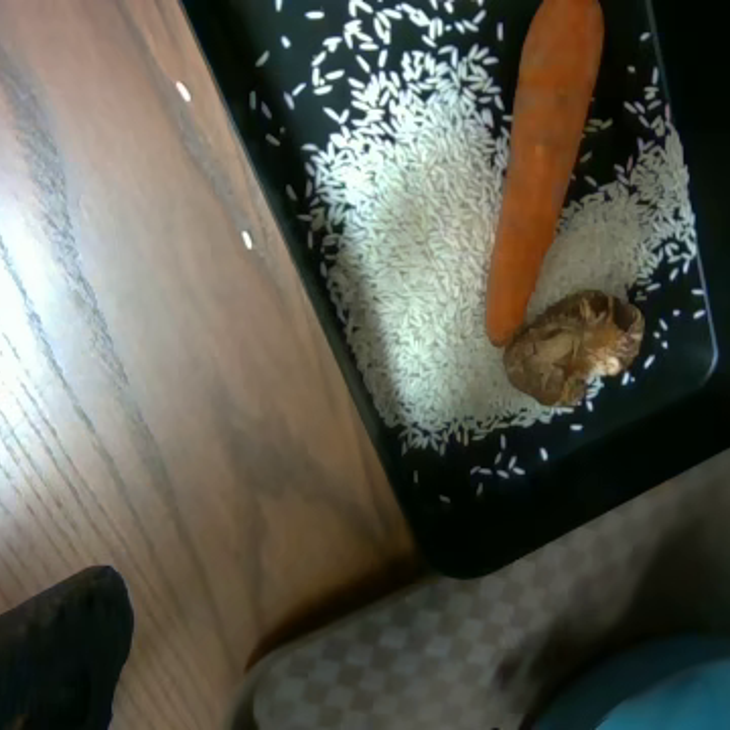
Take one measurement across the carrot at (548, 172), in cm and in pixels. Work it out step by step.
True size: about 2.3 cm
Edge pixels: (510, 165), (569, 177)
Apparent size = sqrt((569 - 510)^2 + (177 - 165)^2) = 60 px
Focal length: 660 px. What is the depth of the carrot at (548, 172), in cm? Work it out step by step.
Distance = focal length * true size / apparent size = 660 * 2.3 / 60 = 25.3 cm
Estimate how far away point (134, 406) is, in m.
0.25
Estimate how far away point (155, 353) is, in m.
0.25
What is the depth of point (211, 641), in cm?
29.3
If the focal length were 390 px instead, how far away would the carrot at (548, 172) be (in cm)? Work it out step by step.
Distance = focal length * true size / apparent size = 390 * 2.3 / 60 = 14.9 cm
